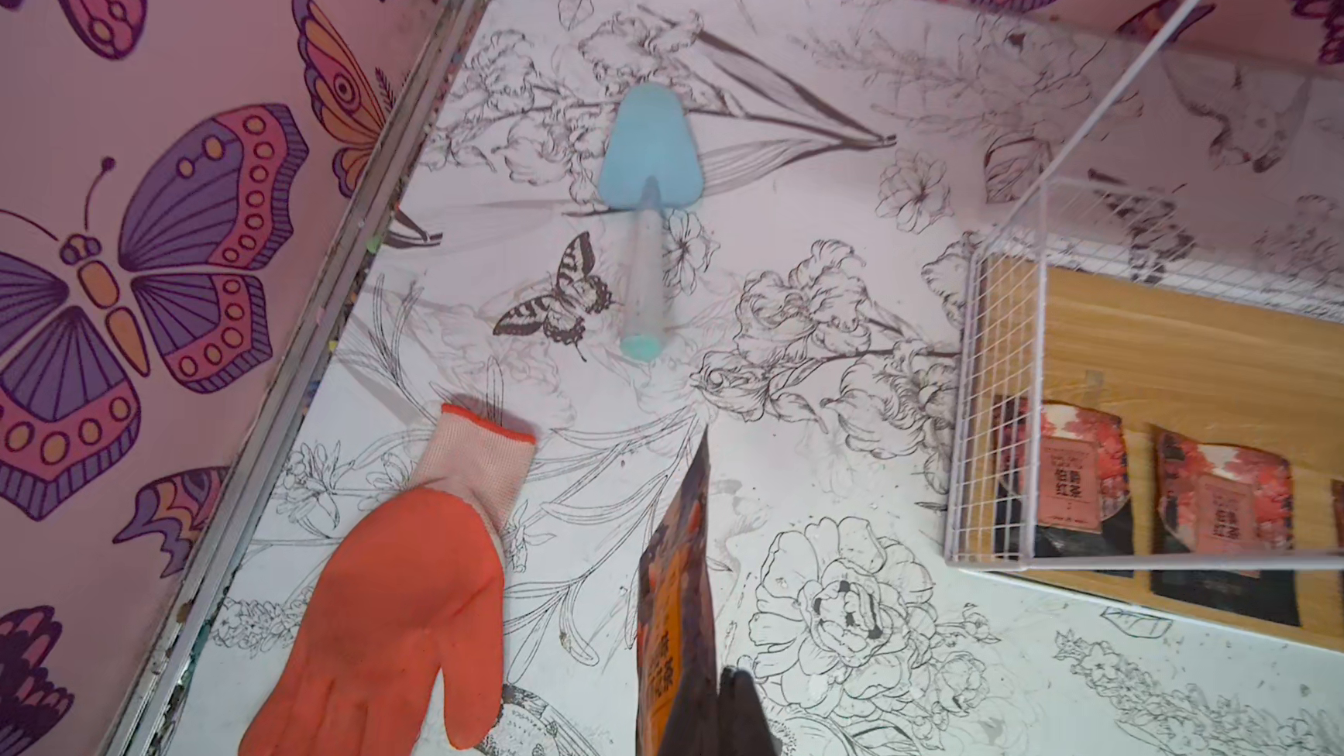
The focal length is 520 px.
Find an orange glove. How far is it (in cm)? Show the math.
Position in the image: (410, 592)
Opposite edges: (309, 601), (500, 693)
Apparent size = √((500 - 309)² + (693 - 601)²) = 212 px
Actual size ≈ 12.1 cm
Depth = focal length · actual size / apparent size = 520 · 12.1 / 212 = 29.7 cm
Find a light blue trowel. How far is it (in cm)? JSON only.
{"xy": [653, 172], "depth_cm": 36.6}
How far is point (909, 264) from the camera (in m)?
0.360
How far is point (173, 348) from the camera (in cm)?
32.7
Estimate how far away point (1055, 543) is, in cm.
29.6
